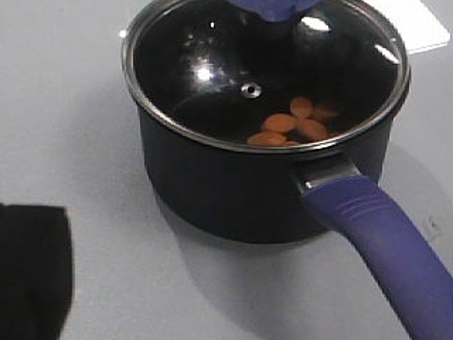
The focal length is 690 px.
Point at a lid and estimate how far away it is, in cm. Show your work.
Pixel: (288, 92)
Endpoints: (123, 57), (405, 51)
Size in pixels = sqrt((405 - 123)**2 + (57 - 51)**2) = 282 px
True size ~ 16.8 cm
Depth = focal length * true size / size in pixels = 690 * 16.8 / 282 = 41.1 cm
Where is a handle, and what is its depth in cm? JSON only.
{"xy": [350, 204], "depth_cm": 32.7}
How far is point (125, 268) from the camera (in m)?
0.406
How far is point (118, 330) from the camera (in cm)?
37.7
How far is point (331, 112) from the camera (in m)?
0.405
